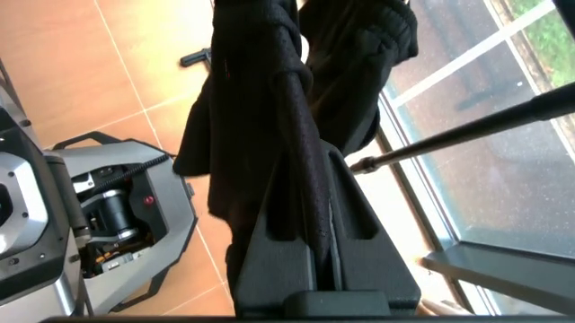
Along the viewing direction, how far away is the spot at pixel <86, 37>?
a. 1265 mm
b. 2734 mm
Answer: a.
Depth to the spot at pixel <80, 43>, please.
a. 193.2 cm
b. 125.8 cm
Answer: b.
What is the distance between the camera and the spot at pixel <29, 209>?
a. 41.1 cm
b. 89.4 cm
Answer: a.
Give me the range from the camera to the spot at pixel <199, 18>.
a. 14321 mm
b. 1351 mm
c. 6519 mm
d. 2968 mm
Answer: b.
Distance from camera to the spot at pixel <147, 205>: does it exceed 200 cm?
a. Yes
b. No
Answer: b.
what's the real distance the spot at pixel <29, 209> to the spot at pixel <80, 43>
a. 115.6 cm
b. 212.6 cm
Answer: a.
